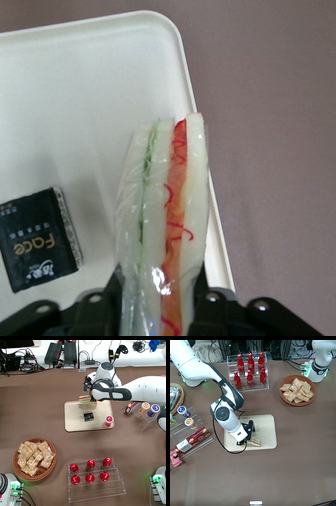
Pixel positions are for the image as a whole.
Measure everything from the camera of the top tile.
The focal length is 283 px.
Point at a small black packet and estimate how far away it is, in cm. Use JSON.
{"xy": [35, 238], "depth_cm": 22.2}
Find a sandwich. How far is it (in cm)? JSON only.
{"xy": [163, 241], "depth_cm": 13.3}
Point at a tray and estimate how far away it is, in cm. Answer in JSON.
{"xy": [53, 110], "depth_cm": 26.0}
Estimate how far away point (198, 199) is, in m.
0.143
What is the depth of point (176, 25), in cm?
27.5
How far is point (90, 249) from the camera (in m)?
0.252
